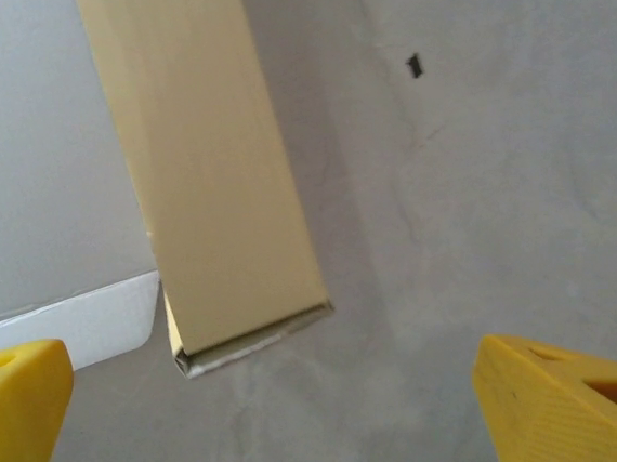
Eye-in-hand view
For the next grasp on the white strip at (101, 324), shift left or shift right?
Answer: Left
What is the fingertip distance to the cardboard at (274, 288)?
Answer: 0.8 inches
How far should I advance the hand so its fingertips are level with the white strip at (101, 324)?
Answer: 4.4 inches
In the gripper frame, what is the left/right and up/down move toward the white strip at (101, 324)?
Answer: Left: 3.6 inches / down: 3.5 inches
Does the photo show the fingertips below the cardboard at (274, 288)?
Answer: Yes
